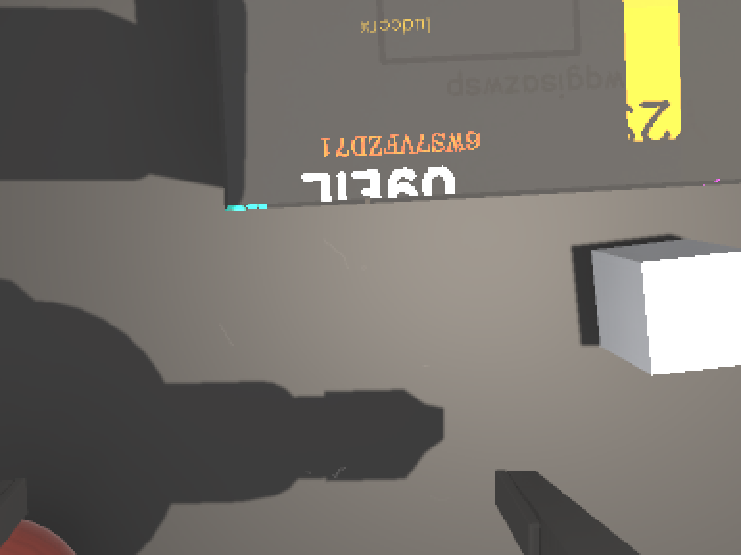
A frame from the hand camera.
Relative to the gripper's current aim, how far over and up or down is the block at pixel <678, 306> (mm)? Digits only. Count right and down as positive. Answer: 95, -36
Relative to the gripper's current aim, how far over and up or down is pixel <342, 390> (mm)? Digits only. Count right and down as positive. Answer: 19, -9
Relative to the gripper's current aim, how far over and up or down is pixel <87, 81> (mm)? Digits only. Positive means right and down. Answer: -47, -90
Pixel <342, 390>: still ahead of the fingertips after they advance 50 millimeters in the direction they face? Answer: no
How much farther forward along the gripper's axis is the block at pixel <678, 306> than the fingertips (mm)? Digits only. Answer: 14
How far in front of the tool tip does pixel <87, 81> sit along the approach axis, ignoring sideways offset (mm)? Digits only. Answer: 38
